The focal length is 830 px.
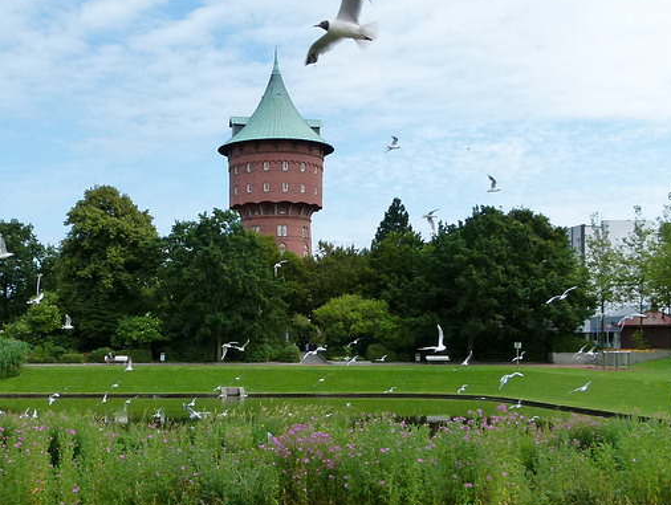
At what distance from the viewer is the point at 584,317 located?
46968 mm

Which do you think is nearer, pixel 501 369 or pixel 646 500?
pixel 646 500

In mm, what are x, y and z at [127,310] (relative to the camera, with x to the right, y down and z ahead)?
(-13488, 3787, 53907)

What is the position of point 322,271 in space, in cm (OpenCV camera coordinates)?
(-94, 138, 6170)

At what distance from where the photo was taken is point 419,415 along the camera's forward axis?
76.5 ft

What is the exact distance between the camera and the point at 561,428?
1185 centimetres

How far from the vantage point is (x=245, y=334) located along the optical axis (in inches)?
1834

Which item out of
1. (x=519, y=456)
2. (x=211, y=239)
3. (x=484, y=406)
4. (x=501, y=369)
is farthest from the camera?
(x=211, y=239)

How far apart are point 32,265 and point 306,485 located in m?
62.1

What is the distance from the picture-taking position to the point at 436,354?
47814 millimetres

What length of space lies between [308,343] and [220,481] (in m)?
56.0

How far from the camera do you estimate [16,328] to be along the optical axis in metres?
48.1

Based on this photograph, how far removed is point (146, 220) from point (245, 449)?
49.7 meters

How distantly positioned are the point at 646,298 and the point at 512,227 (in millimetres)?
18065

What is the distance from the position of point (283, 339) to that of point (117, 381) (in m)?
16.0

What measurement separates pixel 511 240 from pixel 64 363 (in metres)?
25.8

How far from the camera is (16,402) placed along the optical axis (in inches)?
1196

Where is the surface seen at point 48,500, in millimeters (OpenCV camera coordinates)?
(-2684, 2317, 7812)

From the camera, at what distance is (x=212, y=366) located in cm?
4147

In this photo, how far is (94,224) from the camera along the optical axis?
52957 mm

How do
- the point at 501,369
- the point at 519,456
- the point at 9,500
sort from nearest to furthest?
the point at 9,500, the point at 519,456, the point at 501,369

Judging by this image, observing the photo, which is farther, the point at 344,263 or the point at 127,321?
the point at 344,263

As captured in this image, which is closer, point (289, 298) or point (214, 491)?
point (214, 491)
